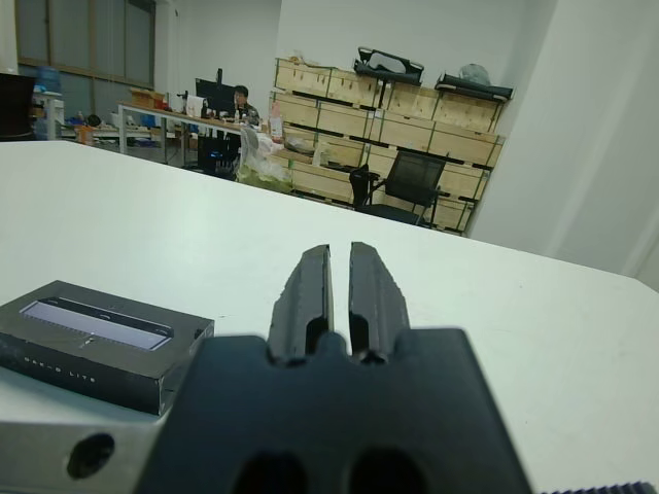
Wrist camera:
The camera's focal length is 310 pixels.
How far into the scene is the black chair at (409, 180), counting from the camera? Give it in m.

Around 2.42 meters.

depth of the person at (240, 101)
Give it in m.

Around 3.60 meters.

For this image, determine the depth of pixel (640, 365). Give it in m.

Around 0.30 meters.

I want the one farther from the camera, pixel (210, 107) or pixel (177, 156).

Pixel (177, 156).

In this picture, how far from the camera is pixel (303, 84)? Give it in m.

Around 2.86 meters.

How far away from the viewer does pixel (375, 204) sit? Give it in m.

Around 2.43 meters.

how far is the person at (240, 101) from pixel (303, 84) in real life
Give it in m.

Around 1.14 meters.

